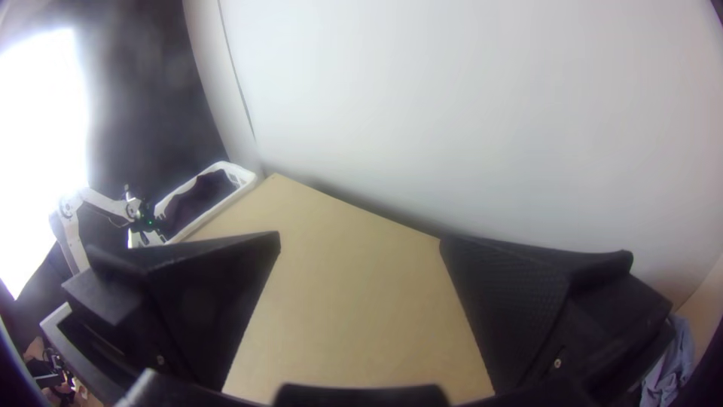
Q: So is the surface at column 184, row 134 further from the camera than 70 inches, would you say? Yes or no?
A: no
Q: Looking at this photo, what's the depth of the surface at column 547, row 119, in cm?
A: 37.2 centimeters
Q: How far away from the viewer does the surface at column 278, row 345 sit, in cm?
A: 37.6 centimeters
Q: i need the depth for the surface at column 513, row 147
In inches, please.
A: 17.5 inches
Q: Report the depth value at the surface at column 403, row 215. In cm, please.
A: 75.4 centimeters
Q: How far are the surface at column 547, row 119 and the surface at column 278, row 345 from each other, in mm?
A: 635 millimeters
